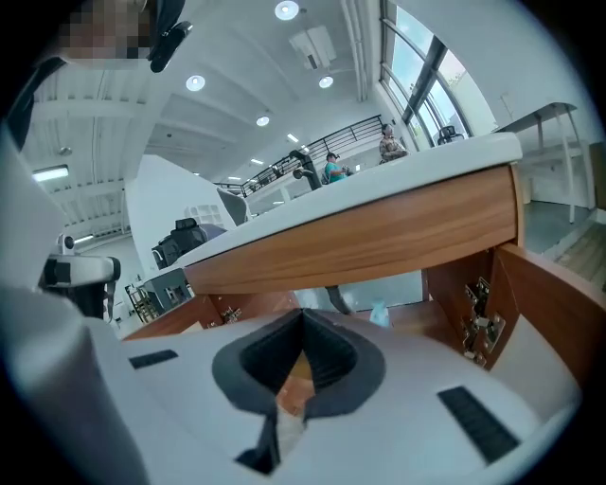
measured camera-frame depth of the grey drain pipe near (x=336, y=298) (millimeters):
359
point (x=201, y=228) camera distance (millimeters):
1313
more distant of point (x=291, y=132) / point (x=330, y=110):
point (x=291, y=132)
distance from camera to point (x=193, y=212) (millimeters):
3242
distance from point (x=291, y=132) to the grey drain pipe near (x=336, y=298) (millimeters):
7525
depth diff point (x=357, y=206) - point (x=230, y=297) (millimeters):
-261
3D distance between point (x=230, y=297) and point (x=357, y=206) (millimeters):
417
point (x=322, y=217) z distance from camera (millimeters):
135
